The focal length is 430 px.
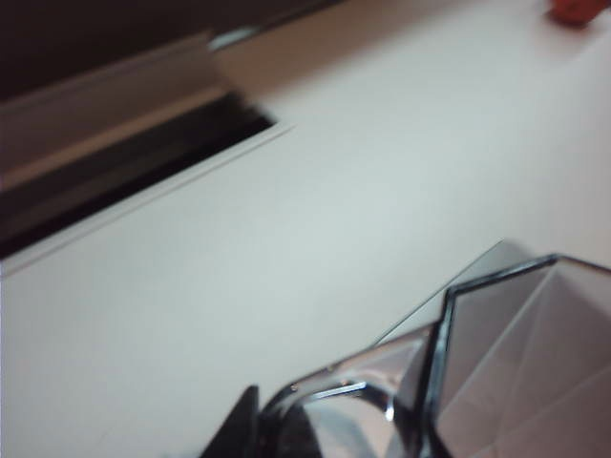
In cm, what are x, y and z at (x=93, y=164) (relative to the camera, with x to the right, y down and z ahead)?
(-19.4, -5.8, 38.3)

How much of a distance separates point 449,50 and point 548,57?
0.430ft

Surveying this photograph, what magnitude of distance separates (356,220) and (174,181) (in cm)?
16.2

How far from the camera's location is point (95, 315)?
0.976 feet

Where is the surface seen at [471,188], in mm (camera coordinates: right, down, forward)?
(146, -39, 403)

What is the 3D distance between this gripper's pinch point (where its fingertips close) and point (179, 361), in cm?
21.0

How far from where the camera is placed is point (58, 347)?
28.2cm

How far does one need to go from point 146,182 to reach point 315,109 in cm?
18.7

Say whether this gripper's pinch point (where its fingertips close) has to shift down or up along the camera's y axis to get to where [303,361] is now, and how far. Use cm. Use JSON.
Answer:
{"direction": "down", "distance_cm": 5.0}

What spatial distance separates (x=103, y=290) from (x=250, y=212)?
0.125m

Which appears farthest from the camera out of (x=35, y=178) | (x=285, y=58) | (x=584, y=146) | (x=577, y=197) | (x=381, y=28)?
(x=381, y=28)

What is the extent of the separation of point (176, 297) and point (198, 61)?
0.853ft

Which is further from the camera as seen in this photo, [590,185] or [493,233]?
[590,185]

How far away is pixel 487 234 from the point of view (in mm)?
372

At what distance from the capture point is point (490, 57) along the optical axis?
54.3 centimetres

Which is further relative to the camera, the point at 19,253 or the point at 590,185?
the point at 590,185

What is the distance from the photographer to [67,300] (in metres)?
0.302

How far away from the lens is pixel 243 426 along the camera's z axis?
0.082 metres

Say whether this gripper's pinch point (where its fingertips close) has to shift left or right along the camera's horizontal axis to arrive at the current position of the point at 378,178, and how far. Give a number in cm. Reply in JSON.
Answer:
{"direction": "right", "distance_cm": 6.9}

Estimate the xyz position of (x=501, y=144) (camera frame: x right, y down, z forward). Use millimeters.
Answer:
(192, -88, 445)

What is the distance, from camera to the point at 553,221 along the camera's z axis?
387 millimetres

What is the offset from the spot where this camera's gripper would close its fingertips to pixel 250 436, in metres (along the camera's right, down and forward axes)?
(-0.002, -0.001, -0.016)

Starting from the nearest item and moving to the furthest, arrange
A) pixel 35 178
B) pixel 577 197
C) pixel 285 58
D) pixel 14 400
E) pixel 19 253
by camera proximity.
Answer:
pixel 14 400 < pixel 19 253 < pixel 35 178 < pixel 577 197 < pixel 285 58

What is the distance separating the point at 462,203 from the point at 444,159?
56 mm

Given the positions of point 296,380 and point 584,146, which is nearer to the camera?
point 296,380

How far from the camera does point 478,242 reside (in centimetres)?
36.5

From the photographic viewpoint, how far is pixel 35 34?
353 mm
